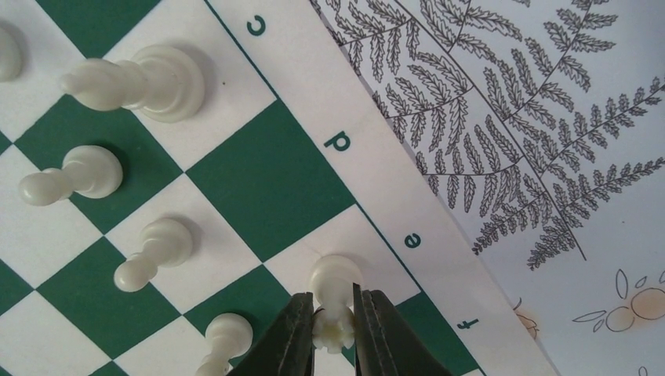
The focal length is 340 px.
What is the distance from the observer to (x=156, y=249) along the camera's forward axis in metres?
0.096

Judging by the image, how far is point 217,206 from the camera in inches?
4.05

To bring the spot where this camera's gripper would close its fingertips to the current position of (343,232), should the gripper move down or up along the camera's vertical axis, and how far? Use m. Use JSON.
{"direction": "up", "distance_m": 0.021}

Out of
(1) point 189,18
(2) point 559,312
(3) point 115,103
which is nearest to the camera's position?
(3) point 115,103

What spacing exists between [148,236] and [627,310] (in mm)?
153

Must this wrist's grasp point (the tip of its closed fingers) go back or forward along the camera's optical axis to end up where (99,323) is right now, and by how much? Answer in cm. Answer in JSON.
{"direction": "forward", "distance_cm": 2.4}

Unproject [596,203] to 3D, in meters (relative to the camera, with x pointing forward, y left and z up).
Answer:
(0.098, -0.077, -0.004)

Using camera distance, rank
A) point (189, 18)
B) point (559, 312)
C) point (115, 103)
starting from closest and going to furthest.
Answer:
point (115, 103) < point (189, 18) < point (559, 312)

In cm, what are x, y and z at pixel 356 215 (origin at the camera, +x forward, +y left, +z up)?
(10.1, -0.7, -0.7)

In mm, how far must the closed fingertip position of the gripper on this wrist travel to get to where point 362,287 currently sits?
14

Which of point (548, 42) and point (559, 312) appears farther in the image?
point (559, 312)

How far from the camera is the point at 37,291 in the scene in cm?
11.7

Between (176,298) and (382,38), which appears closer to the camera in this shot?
(382,38)

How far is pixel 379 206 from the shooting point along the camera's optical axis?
0.100 m

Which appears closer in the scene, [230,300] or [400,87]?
[400,87]

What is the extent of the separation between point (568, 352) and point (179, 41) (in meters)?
0.157

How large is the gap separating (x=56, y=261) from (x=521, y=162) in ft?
0.497

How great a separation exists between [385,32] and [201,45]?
0.049m

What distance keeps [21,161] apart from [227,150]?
2.56 inches

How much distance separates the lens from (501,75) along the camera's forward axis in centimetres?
8.9

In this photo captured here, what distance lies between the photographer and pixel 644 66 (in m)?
0.086

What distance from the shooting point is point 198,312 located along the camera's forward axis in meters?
0.116

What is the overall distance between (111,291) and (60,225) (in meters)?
0.027

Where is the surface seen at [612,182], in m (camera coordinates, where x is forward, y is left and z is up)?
(0.096, -0.080, 0.003)

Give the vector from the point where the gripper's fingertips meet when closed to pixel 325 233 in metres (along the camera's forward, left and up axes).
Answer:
(0.009, 0.005, 0.021)

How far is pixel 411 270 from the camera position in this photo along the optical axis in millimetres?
106

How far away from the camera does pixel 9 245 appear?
4.39 inches
